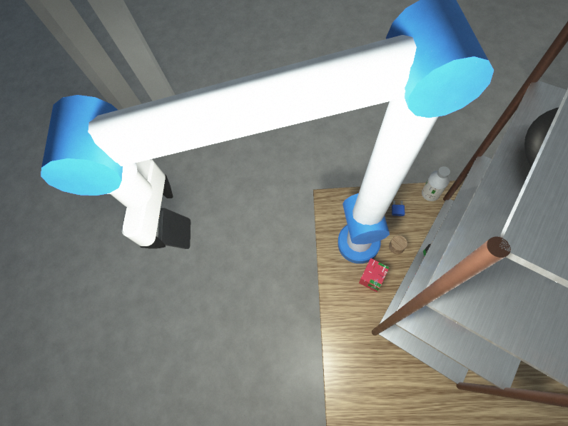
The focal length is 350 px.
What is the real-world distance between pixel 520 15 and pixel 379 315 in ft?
7.384

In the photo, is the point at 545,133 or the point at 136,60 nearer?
the point at 545,133

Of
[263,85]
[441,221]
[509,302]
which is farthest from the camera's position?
[441,221]

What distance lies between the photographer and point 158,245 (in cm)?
64.1

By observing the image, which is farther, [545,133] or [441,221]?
[441,221]

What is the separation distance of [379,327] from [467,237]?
356 mm

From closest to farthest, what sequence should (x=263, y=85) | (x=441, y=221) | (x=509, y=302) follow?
(x=263, y=85) < (x=509, y=302) < (x=441, y=221)

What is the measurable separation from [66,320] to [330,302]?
1.380 metres

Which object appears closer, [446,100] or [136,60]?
[446,100]

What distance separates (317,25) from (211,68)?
0.753 meters

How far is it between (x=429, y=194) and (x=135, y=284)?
1386mm

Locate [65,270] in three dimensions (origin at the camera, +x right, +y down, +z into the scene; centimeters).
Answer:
(-110.9, 29.4, 175.1)

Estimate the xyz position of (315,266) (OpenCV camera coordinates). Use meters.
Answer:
(0.150, 0.252, 1.623)

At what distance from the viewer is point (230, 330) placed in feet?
5.075

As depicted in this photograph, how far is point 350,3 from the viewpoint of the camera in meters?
2.332

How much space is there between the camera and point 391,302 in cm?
93.4

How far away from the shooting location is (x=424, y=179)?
174.5 cm

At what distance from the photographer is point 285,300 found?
1.574 m

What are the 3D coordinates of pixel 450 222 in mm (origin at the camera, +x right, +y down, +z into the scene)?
(368, 22, 763)

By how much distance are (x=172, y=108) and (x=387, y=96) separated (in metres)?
0.258

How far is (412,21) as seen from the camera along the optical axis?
390 mm

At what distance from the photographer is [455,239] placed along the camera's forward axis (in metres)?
0.510

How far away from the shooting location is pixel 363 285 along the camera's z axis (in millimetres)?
964
